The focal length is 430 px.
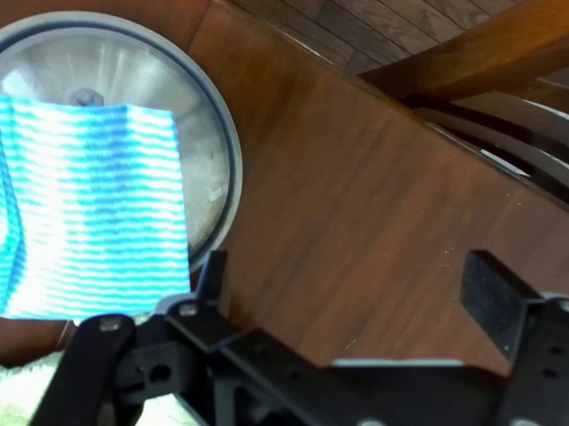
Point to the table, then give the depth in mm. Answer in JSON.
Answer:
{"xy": [357, 202], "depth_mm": 334}

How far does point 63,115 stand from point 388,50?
1033 mm

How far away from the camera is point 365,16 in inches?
42.60

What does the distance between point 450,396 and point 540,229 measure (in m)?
0.339

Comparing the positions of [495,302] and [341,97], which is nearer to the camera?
[495,302]

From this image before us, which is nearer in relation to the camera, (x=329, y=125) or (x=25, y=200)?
(x=25, y=200)

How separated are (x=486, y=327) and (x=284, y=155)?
195 millimetres

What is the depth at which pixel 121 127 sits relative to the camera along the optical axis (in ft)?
0.734

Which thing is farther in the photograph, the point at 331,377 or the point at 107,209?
the point at 107,209

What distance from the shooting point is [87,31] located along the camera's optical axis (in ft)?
0.862

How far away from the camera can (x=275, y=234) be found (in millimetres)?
329

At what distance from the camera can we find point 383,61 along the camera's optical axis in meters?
1.121

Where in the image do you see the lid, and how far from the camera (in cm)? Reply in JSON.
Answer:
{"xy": [138, 73], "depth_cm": 27.6}

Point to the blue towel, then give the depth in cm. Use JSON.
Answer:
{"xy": [85, 207], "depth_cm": 24.2}

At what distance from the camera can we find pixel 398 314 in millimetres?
374

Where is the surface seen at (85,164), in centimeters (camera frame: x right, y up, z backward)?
(-10.9, 2.6, -23.2)

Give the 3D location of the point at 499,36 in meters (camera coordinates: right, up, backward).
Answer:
(0.118, 0.097, -0.246)

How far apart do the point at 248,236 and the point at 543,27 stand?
216mm

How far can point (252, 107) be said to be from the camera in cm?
29.7

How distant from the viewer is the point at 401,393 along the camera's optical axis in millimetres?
89
